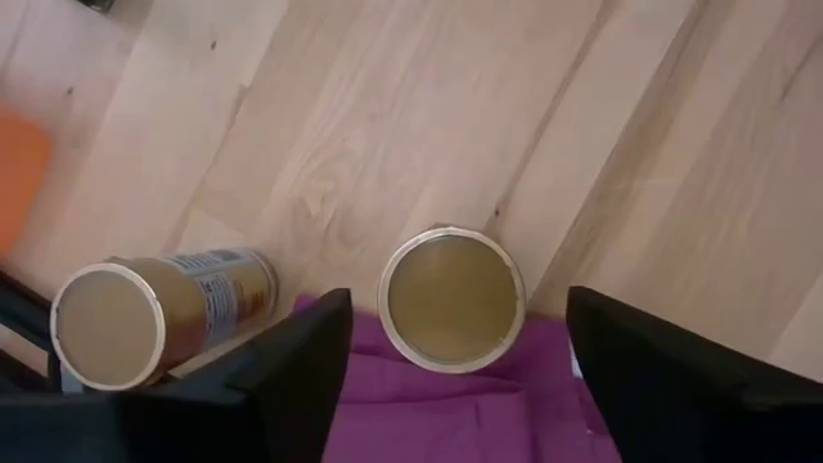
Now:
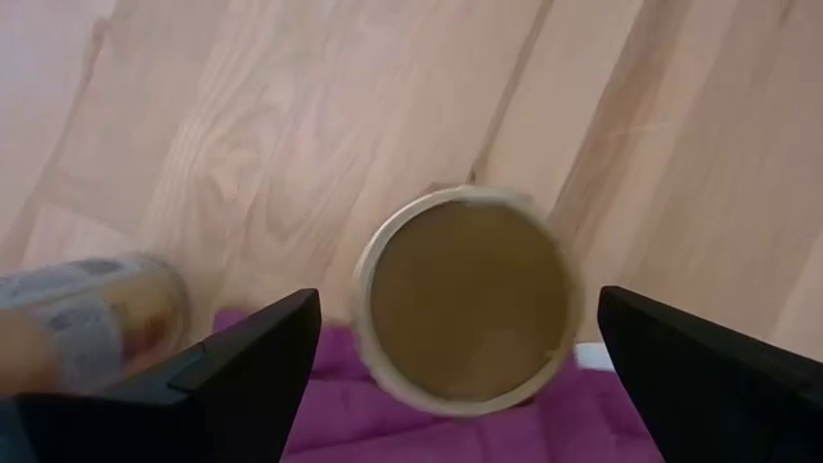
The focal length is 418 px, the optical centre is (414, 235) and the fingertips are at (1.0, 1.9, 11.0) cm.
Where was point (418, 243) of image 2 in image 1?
[421, 261]
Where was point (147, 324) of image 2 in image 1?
[252, 298]
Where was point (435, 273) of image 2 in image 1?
[431, 280]
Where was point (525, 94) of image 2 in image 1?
[544, 150]
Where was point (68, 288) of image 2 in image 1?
[212, 267]
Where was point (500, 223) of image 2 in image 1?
[475, 252]
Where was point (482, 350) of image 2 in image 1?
[458, 331]
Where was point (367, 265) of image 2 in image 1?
[386, 275]
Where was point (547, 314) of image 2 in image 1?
[501, 313]
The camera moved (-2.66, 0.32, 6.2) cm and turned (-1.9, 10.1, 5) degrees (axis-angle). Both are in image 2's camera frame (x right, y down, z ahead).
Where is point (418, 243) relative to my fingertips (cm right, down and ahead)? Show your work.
In image 1: (421, 261)
Lens distortion: small
Without the rotation = (421, 261) rotated by (1.9, -10.1, -5) degrees = (349, 250)
Disparity in x = 349 - 418 = -69 px
Pixels from centre = 349 - 414 = -65 px
Depth = (focal length * move right - pixels from centre * move ahead) / disparity = (418 * (-2.66) - (-65) * 6.2) / (-69) = (-1111.88 - (-403)) / (-69) = -708.88 / (-69) = 10.3 cm
Right of the camera = (x - centre x) * depth / focal length = (418 - 414) * 10.3 / 418 = 0.1 cm
Down from the camera = (y - centre y) * depth / focal length = (243 - 235) * 10.3 / 418 = 0.2 cm
From the fingertips = (right, down, depth) - fingertips = (0.1, 0.2, 10.3) - (1.0, 1.9, 11.0) = (-0.9, -1.7, -0.7) cm
If I closed now, would that point be between the fingertips? no
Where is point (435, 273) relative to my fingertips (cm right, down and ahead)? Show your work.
In image 1: (431, 280)
Lens distortion: small
Without the rotation = (431, 280) rotated by (1.9, -10.1, -5) degrees = (360, 268)
Disparity in x = 360 - 435 = -75 px
Pixels from centre = 360 - 414 = -54 px
Depth = (focal length * move right - pixels from centre * move ahead) / disparity = (418 * (-2.66) - (-54) * 6.2) / (-75) = (-1111.88 - (-334.8)) / (-75) = -777.08 / (-75) = 10.4 cm
Right of the camera = (x - centre x) * depth / focal length = (435 - 414) * 10.4 / 418 = 0.5 cm
Down from the camera = (y - centre y) * depth / focal length = (273 - 235) * 10.4 / 418 = 0.9 cm
From the fingertips = (right, down, depth) - fingertips = (0.5, 0.9, 10.4) - (1.0, 1.9, 11.0) = (-0.5, -1.0, -0.6) cm
If I closed now, would that point be between the fingertips? maybe
